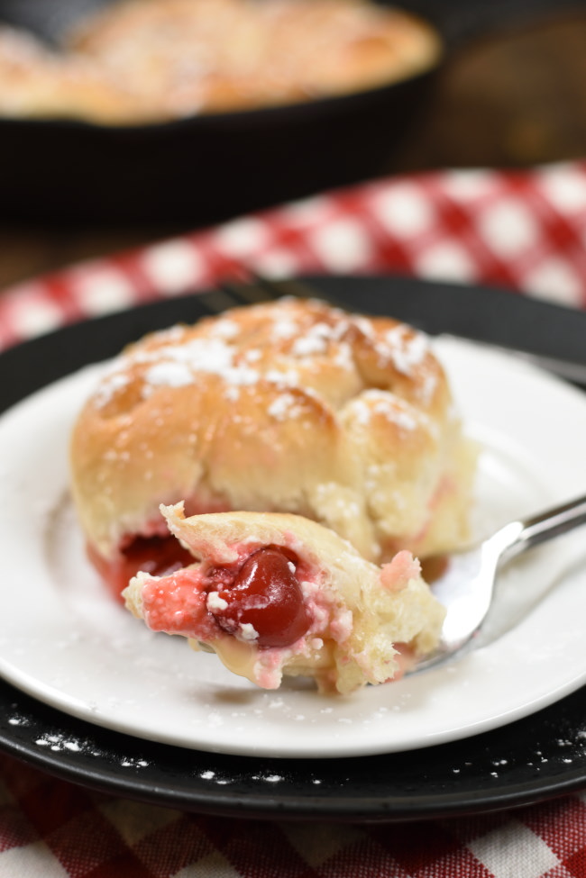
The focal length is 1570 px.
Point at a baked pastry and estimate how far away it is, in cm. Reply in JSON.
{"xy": [273, 436], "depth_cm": 32.5}
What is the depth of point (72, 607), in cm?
33.4
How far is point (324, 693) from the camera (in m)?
0.299
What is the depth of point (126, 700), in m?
0.295
